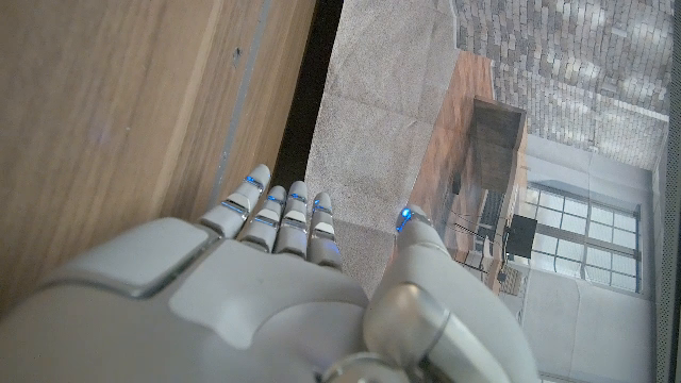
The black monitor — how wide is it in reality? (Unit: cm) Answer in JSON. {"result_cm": 5.5}
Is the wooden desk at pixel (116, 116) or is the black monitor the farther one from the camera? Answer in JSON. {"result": "black monitor"}
